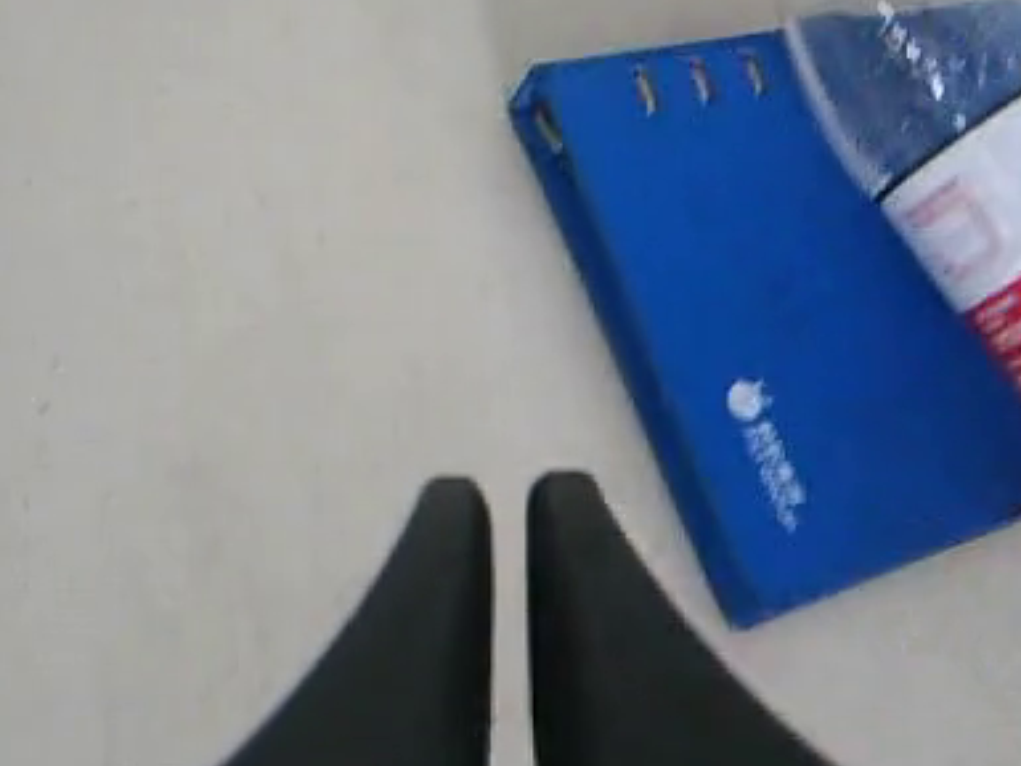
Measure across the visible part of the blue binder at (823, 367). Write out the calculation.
Real size ≈ 15.4 cm
Edge pixels: (684, 46), (906, 559)
Size in the image = √((906 − 684)² + (559 − 46)²) = 559 px
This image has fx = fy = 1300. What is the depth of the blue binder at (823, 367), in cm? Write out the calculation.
Depth = focal length × real size / size in the image = 1300 × 15.4 / 559 = 35.8 cm
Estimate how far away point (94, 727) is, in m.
0.262
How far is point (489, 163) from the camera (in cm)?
36.9
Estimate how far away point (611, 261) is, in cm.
33.8
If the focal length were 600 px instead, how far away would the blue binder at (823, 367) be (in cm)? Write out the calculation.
Depth = focal length × real size / size in the image = 600 × 15.4 / 559 = 16.5 cm
